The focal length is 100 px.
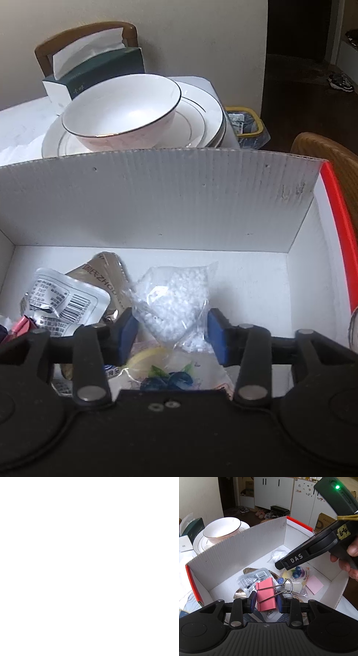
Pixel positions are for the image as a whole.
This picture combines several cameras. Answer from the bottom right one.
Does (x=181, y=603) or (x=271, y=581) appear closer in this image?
(x=271, y=581)

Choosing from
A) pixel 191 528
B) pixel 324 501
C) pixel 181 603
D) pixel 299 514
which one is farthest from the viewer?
pixel 299 514

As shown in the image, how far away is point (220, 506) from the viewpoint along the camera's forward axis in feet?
3.174

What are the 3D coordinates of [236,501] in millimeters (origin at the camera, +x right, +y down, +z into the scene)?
(-928, -1916, 2481)

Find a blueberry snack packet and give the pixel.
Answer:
(297, 573)

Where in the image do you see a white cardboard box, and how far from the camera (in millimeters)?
[240,548], 226 millimeters

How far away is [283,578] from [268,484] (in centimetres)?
217.6

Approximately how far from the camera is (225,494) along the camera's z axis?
2.118m

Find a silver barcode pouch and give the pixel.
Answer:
[252, 579]

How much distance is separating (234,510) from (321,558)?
112.90 inches

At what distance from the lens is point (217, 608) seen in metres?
0.076

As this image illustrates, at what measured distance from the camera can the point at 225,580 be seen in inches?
9.79

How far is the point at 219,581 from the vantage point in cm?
23.6

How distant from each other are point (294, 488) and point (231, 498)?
1.898 meters

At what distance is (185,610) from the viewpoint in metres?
0.185

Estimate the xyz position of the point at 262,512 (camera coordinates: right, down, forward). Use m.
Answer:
(-0.140, -1.245, 2.161)

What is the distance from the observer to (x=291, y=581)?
8.22 inches

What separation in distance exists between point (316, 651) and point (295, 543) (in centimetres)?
29.6

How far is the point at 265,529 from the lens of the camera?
248 millimetres

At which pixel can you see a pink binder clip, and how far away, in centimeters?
(266,594), 14.6 centimeters

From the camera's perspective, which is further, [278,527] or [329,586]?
[278,527]
